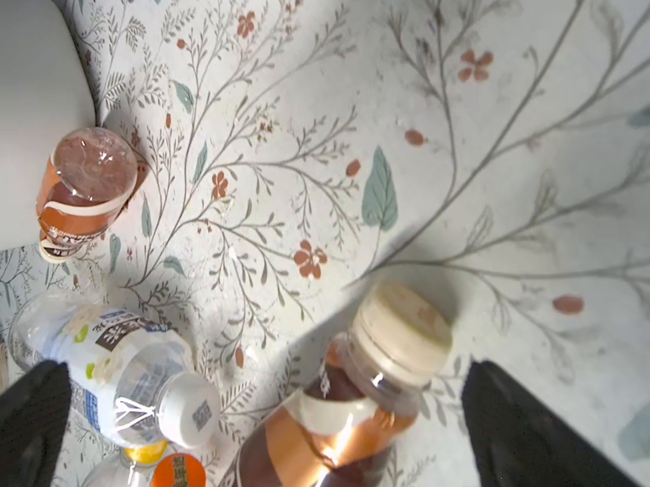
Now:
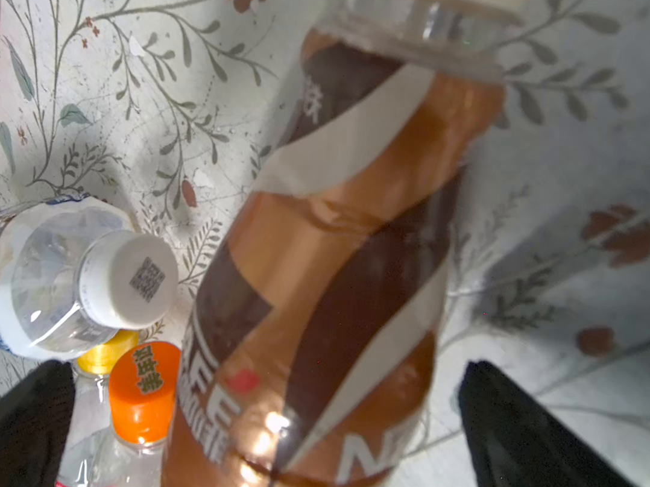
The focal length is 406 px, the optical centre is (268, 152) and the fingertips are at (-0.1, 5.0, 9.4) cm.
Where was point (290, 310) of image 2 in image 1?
out of view
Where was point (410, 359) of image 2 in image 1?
out of view
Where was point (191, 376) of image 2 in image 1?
out of view
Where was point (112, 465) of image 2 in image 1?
out of view
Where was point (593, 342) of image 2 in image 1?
out of view
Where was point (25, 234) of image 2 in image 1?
[132, 353]
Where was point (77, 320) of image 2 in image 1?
[143, 421]
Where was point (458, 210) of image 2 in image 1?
[390, 461]
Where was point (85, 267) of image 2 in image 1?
[166, 393]
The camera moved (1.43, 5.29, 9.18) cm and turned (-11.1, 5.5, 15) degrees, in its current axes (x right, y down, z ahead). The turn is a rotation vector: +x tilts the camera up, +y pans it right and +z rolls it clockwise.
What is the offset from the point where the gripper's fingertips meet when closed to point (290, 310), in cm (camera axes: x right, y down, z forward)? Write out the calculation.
In image 1: out of view, so can't triangulate
Depth ≈ 7.5 cm
Right of the camera ≈ 0.4 cm
Down from the camera ≈ 2.7 cm
Offset = (right, down, depth) - fingertips = (0.4, 2.7, 7.5) - (-0.1, 5.0, 9.4) = (0.5, -2.3, -1.9) cm
Would closing now pinch that exact spot? no
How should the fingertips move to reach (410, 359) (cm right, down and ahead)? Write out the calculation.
In image 1: out of view, so can't triangulate
Depth ≈ 7.4 cm
Right of the camera ≈ 2.6 cm
Down from the camera ≈ 3.6 cm
Offset = (right, down, depth) - fingertips = (2.6, 3.6, 7.4) - (-0.1, 5.0, 9.4) = (2.7, -1.4, -2.0) cm
Would closing now pinch that exact spot? no
